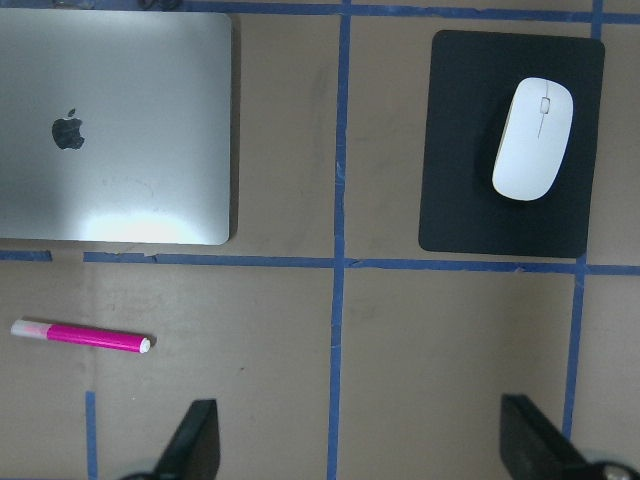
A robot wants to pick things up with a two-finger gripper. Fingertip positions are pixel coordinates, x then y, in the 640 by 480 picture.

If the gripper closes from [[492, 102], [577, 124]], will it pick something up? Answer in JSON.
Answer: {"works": true}

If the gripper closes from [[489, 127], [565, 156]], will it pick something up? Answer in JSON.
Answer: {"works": true}

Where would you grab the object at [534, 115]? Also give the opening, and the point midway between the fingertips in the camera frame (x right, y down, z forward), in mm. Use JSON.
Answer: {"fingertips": [[487, 130], [568, 150]], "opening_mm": 80, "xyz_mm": [195, -94, 441]}

